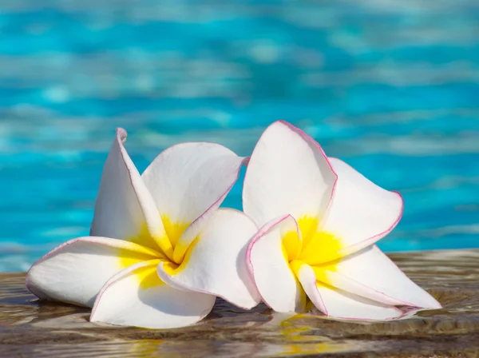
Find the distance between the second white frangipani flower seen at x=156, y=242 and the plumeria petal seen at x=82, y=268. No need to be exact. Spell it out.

twenty-six millimetres

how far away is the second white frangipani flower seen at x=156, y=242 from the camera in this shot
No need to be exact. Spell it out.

three hundred seventy-four millimetres

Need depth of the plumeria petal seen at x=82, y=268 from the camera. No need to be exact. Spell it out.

three hundred seventy-five millimetres

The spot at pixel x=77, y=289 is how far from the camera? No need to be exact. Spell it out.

three hundred seventy-six millimetres

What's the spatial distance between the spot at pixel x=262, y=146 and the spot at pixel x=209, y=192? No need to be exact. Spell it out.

twenty-three millimetres

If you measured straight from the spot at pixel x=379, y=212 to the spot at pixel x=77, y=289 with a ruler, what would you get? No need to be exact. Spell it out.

one hundred four millimetres

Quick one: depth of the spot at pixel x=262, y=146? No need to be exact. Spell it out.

three hundred sixty-eight millimetres

